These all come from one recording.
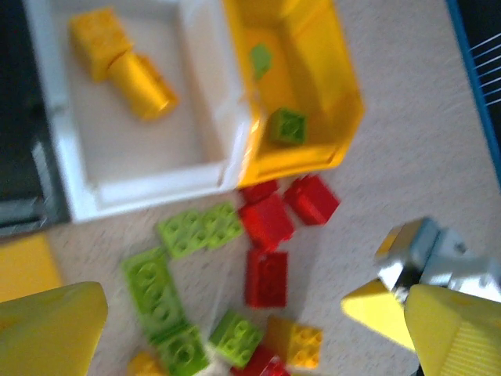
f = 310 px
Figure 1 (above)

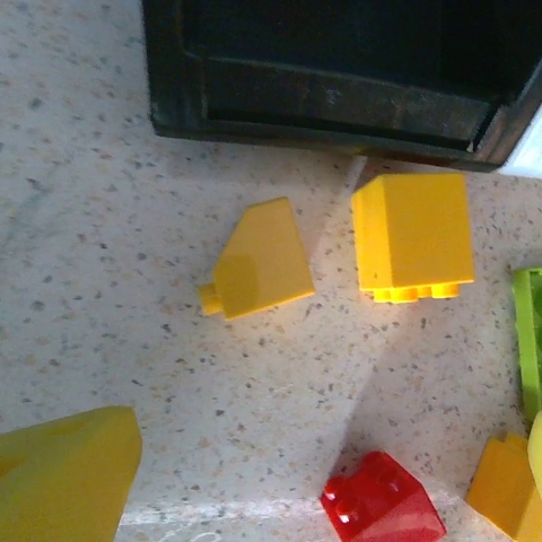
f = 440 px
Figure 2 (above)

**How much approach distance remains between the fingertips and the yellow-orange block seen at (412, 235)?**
Still 68 millimetres.

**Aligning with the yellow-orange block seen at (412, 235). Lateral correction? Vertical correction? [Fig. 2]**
Shift it 26 millimetres right and 17 millimetres up.

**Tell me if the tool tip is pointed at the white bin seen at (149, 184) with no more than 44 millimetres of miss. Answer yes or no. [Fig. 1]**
no

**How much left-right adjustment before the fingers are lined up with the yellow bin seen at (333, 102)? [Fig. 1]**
Close to 75 millimetres right.

